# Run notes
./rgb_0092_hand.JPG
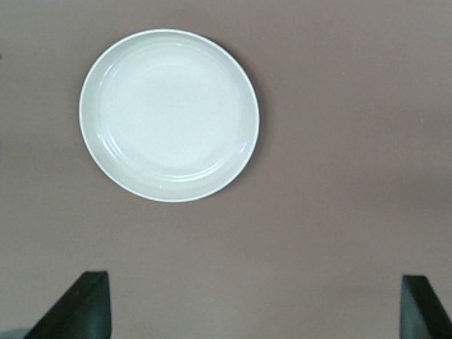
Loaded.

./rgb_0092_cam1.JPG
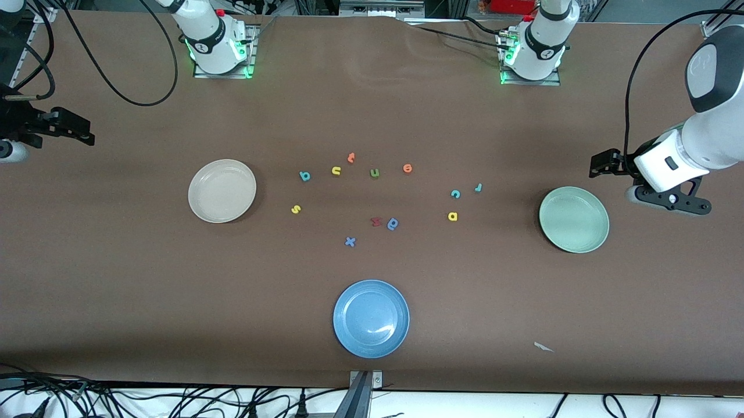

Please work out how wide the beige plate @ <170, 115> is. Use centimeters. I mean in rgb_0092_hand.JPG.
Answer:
20.1cm
